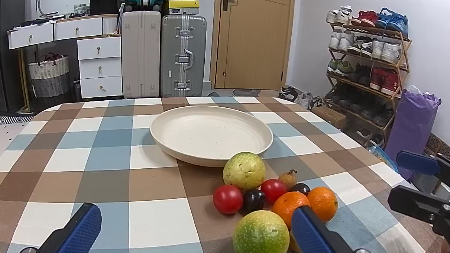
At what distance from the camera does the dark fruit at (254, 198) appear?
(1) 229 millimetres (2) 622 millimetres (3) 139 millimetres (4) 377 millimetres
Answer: (1) 229 millimetres
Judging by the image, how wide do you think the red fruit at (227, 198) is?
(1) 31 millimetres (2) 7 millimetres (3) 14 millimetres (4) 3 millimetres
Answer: (1) 31 millimetres
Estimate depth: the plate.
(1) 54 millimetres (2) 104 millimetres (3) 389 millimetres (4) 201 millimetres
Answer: (3) 389 millimetres
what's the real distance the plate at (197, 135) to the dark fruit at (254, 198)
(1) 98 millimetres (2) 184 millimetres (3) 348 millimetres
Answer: (2) 184 millimetres
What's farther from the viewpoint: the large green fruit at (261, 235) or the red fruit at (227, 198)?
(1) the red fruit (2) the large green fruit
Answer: (1) the red fruit
